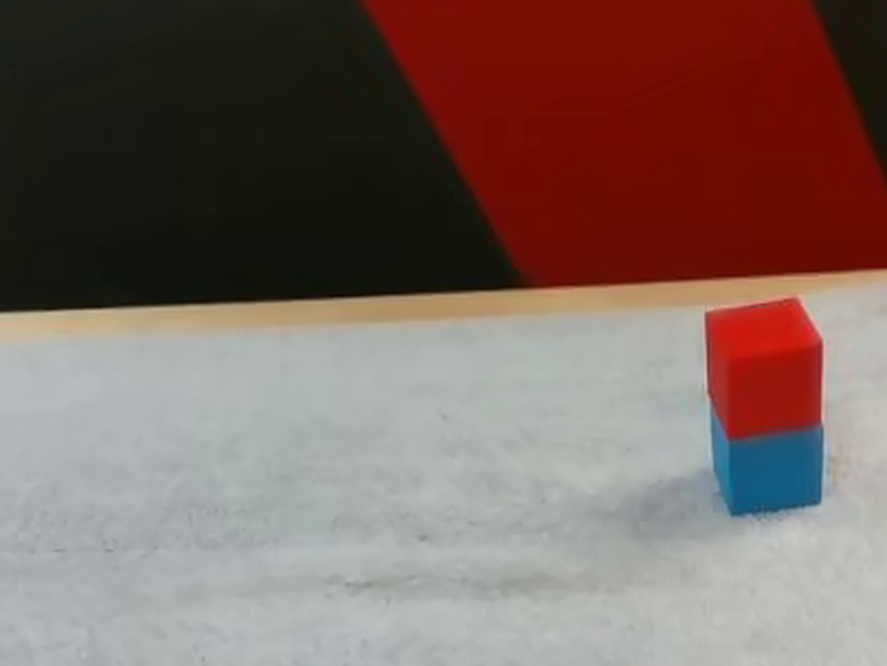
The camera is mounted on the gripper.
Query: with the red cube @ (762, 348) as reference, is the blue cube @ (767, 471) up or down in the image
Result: Down.
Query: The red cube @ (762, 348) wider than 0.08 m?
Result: No.
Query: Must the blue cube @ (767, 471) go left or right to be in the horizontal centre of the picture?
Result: Left.
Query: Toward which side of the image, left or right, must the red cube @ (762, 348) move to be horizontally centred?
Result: Left.
